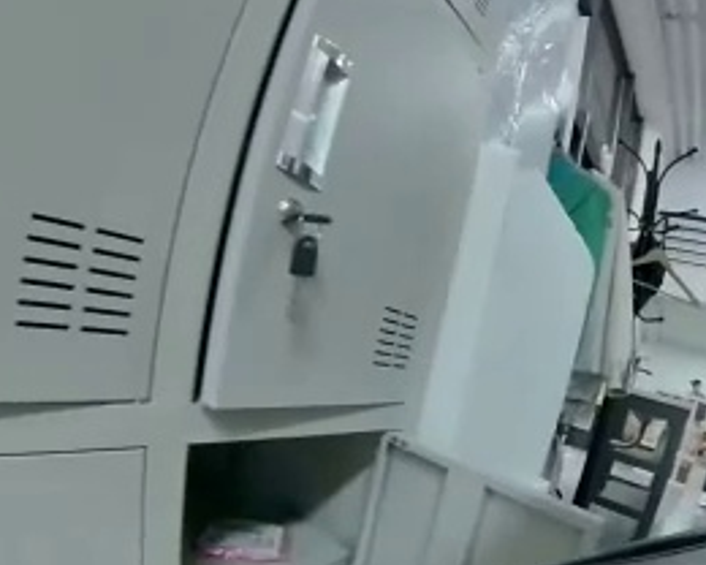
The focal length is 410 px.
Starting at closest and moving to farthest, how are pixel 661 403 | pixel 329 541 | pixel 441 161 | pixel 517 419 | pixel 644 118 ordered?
pixel 441 161 < pixel 329 541 < pixel 517 419 < pixel 661 403 < pixel 644 118

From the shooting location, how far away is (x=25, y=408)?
7.76 inches

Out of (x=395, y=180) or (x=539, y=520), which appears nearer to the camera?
(x=539, y=520)

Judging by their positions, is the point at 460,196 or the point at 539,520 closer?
the point at 539,520

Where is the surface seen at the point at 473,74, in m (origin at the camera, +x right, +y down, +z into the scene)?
(0.138, -0.258, 0.488)

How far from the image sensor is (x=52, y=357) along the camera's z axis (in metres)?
0.206

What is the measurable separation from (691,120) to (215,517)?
6.277m

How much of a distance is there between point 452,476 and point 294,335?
212mm

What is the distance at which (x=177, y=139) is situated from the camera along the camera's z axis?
0.257 meters

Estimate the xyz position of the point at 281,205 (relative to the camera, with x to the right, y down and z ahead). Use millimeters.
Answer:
(-49, -54, 293)

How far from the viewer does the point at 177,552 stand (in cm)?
25.8

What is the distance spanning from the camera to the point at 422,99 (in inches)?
16.22

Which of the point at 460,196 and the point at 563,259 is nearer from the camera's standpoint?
the point at 460,196

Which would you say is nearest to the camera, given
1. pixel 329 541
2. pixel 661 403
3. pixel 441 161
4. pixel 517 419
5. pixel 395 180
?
pixel 395 180

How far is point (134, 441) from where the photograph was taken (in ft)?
0.797

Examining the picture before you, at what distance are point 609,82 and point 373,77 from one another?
4.717 metres

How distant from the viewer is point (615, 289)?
1.069 metres

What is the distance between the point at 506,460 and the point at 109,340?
0.602m

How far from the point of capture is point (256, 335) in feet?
0.937

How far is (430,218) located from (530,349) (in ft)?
0.977

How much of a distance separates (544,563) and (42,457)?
392 mm

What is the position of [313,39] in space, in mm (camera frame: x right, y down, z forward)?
(-31, -178, 298)

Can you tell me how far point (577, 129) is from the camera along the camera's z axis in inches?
112.53
